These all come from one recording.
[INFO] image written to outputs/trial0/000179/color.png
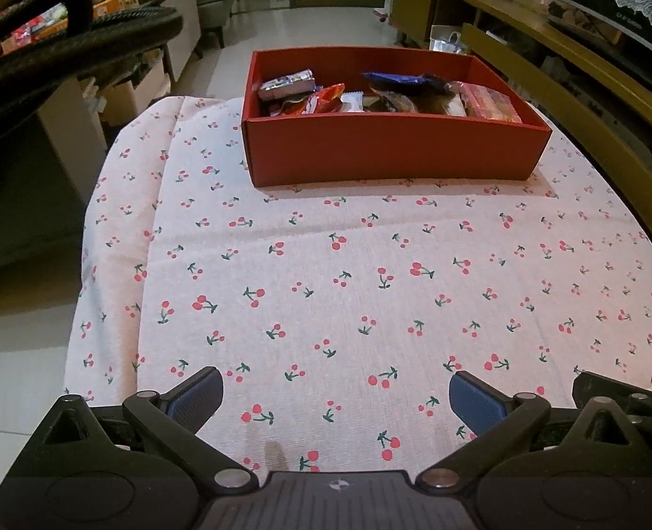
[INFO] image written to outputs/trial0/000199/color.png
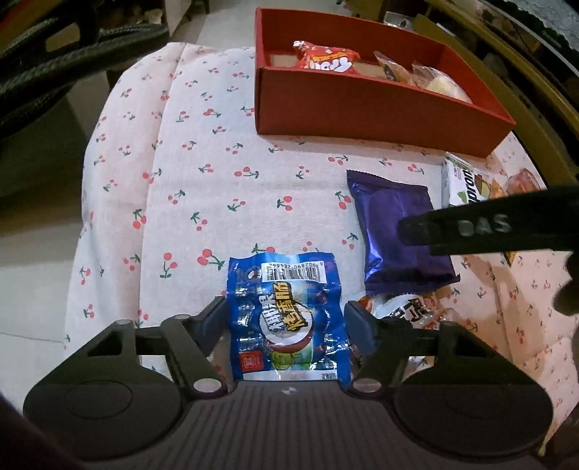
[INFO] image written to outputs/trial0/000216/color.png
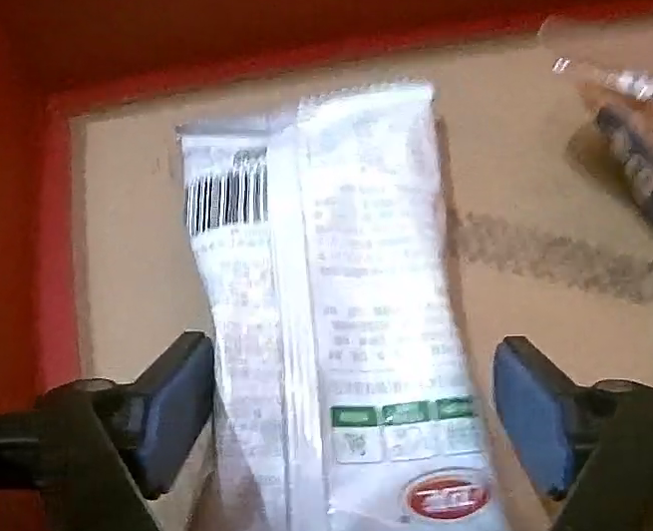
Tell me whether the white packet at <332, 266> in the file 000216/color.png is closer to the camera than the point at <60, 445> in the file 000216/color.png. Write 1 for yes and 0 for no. 0
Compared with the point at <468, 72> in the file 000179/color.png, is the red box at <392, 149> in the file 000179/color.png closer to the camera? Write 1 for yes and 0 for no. 1
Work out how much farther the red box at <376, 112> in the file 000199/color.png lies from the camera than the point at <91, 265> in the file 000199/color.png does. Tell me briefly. Around 47 millimetres, I think.
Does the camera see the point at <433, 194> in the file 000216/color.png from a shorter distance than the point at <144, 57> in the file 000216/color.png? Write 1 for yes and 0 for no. 1
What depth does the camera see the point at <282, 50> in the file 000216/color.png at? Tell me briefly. Roughly 228 millimetres.
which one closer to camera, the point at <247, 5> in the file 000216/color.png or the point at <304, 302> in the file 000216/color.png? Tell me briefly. That would be the point at <304, 302> in the file 000216/color.png.
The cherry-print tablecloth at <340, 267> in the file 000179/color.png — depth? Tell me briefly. 257 millimetres from the camera.
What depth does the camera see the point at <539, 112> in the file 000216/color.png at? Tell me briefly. Maybe 218 millimetres.
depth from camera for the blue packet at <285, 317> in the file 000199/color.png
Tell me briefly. I'd say 144 millimetres.
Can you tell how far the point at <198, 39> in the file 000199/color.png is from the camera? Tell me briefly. That's 887 millimetres.
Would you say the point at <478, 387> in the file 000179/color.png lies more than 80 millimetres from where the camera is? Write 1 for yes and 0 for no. 1
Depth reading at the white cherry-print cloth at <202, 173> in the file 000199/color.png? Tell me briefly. 204 millimetres or so.
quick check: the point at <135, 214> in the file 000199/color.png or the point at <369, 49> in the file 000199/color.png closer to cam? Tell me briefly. Should be the point at <135, 214> in the file 000199/color.png.
